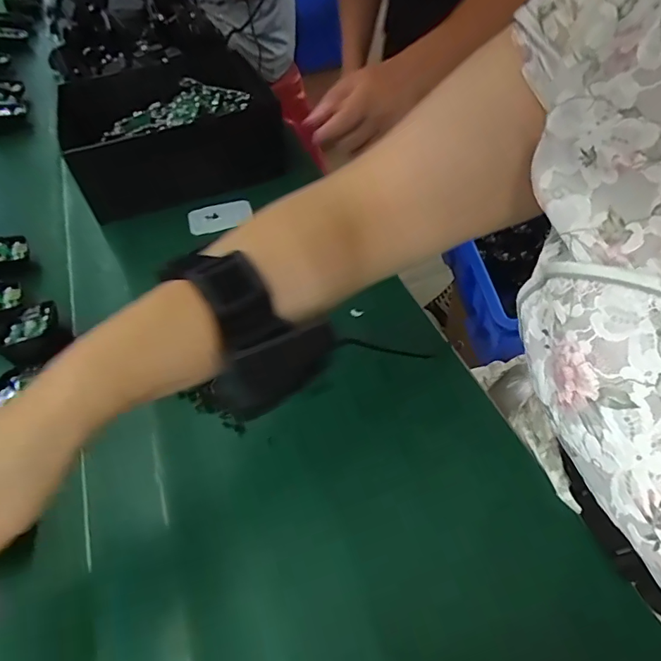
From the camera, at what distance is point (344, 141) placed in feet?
1.547

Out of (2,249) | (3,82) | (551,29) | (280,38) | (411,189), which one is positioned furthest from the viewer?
(280,38)

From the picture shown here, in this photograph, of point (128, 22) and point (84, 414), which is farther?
point (128, 22)

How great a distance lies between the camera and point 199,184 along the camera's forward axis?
1.695 ft

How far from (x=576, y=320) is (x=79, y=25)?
877 mm

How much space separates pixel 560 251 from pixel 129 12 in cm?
79.6

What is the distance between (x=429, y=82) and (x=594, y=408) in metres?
0.429

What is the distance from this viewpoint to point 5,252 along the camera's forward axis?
1.509ft

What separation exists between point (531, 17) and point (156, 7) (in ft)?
2.203

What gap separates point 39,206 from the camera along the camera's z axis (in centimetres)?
67.0

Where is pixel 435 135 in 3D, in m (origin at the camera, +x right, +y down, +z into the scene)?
(0.058, -0.108, 0.256)

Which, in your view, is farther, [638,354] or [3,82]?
[3,82]

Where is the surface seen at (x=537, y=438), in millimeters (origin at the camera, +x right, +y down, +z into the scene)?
(144, 75, 321)

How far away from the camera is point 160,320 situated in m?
0.225

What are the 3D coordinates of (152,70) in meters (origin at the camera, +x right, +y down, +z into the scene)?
(-0.226, -0.329, 0.584)

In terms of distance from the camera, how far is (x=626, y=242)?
0.622 ft

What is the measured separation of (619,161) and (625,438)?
10.9 cm

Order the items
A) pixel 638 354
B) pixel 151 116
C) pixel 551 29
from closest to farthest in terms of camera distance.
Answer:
pixel 638 354
pixel 551 29
pixel 151 116

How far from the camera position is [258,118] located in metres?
0.501

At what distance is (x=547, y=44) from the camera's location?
20.5 cm

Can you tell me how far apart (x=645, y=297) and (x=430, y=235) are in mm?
125

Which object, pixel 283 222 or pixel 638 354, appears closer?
pixel 638 354

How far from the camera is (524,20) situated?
0.703 feet
